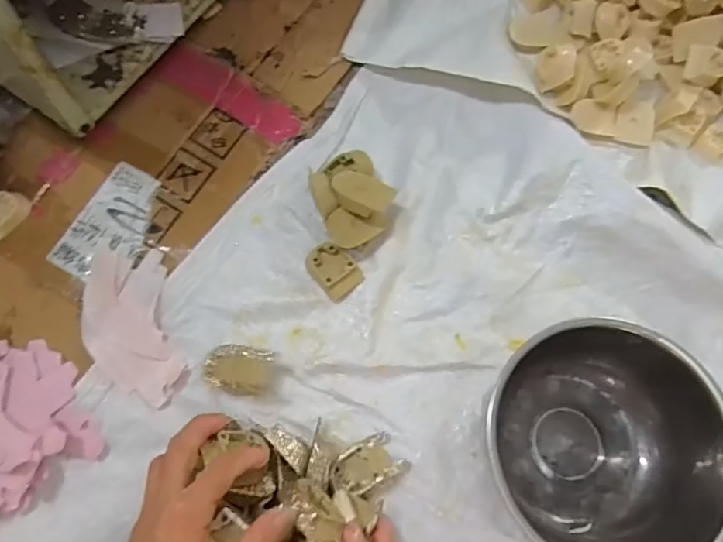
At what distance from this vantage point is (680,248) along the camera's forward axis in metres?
0.51

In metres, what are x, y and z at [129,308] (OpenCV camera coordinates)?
(-0.212, 0.034, 0.466)

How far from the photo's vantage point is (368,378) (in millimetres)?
471

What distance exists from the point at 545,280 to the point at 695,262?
13.5 centimetres

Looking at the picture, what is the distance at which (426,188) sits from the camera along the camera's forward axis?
52.9cm

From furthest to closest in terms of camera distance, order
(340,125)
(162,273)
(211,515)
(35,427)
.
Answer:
(340,125), (162,273), (35,427), (211,515)

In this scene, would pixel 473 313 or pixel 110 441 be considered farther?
pixel 473 313

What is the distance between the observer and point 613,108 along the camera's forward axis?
56.8 cm

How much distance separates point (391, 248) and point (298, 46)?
25.5 cm

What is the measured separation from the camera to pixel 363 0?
1.978 feet

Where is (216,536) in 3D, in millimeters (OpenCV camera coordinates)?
(-99, 182, 351)

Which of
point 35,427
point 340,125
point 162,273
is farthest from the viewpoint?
point 340,125

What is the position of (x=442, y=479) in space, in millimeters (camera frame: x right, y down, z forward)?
(69, 179, 452)

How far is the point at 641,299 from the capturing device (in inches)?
20.20

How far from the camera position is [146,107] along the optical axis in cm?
52.8

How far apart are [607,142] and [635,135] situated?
28 mm

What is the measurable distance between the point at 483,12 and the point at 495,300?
13.40 inches

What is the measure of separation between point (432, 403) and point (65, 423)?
0.32 meters

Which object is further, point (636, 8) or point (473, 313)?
point (636, 8)

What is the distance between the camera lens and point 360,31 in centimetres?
57.9

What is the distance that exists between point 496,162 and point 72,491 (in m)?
0.49

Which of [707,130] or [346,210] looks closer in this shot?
[346,210]

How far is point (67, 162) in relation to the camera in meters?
0.51
